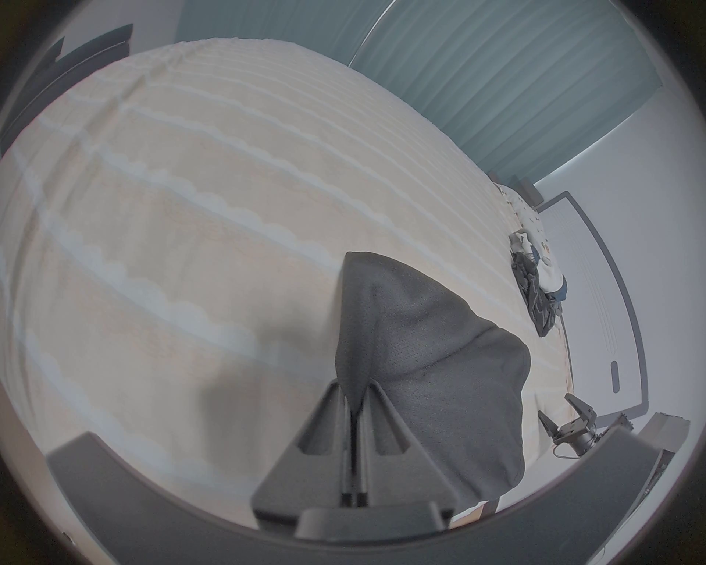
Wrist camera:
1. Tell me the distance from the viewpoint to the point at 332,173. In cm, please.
18.6 centimetres
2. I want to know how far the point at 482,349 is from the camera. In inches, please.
7.4 inches
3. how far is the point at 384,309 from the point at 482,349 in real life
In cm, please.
14.8 centimetres
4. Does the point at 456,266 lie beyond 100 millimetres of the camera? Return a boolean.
true
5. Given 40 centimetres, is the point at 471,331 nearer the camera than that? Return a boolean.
true
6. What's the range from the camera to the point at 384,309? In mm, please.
136 millimetres
